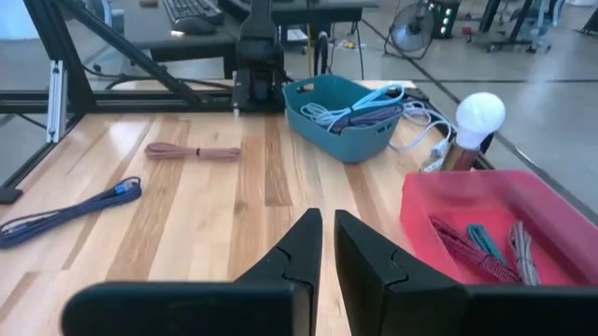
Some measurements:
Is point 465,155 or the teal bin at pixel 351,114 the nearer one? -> Point 465,155 is in front.
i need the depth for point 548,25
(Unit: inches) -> Somewhere near 169in.
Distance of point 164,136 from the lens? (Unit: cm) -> Approximately 57cm.
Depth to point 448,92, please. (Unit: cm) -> Somewhere near 304cm.
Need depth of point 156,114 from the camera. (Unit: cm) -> About 63cm from the camera.
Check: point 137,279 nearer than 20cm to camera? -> No.
